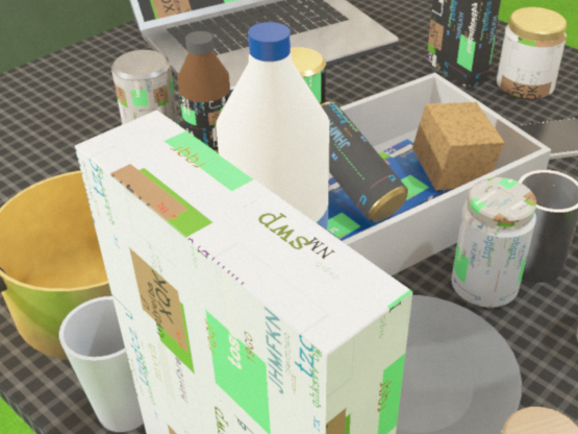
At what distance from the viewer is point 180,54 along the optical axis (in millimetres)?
1141

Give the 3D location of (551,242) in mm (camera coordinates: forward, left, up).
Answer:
(751, -262, -25)

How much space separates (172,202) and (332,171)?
0.40 metres

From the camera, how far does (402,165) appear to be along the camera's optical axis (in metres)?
0.88

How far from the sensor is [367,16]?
1.23 m

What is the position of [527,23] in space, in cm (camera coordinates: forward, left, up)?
(100.7, -31.8, 25.8)

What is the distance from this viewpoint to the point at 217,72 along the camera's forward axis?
877 millimetres

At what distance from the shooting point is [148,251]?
0.45m

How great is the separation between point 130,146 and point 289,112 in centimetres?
14.6

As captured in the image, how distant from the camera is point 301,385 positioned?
1.225 feet

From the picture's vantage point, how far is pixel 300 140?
57.5cm

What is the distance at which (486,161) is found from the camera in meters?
0.83

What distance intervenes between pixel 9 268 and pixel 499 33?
821mm

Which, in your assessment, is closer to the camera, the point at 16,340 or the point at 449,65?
the point at 16,340

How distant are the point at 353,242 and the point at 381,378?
13.68 inches

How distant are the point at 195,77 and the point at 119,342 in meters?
0.34

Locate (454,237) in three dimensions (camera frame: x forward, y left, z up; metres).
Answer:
(0.830, -0.181, -0.022)

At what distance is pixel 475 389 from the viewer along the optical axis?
68.3cm

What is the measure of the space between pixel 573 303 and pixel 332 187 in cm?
28.4
